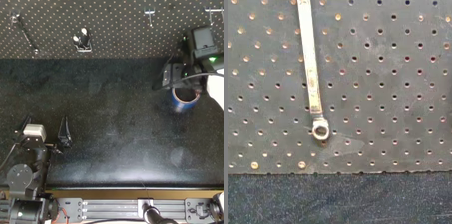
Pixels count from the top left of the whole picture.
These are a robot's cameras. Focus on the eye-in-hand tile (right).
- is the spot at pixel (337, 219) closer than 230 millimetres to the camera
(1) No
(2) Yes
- 1
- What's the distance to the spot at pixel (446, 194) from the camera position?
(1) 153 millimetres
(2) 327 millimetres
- 2
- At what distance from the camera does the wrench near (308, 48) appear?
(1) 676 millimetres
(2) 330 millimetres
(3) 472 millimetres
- 2
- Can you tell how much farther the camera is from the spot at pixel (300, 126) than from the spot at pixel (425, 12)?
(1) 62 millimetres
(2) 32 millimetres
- 1
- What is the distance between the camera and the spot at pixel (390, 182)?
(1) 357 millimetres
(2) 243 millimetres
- 1
